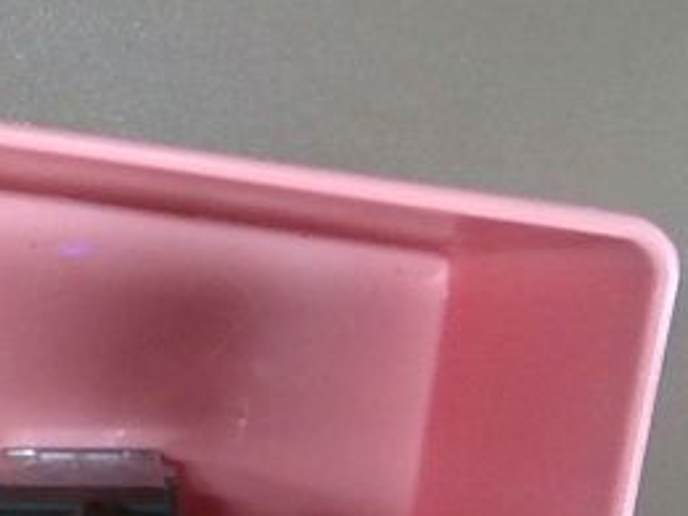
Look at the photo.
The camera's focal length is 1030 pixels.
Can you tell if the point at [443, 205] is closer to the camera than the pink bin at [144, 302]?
yes
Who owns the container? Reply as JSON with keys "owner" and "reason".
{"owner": null, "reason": "The photo doesn't show who owns it."}
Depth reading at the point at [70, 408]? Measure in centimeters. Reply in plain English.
The picture puts the point at [70, 408] at a depth of 20.5cm.
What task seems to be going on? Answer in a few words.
Unclear; perhaps reaching into a container.
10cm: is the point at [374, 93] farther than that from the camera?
yes
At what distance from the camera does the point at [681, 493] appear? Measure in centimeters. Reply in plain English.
Measured from the camera, the point at [681, 493] is 23.8cm away.
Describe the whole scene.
A pink, smooth-walled container with a rounded corner fills most of the view, resting against a plain grey surface. At the lower left, a dark, glossy object is partly visible and cut off by the edge of the photo. The image is somewhat blurry, and the rest of the container's visible interior looks empty.
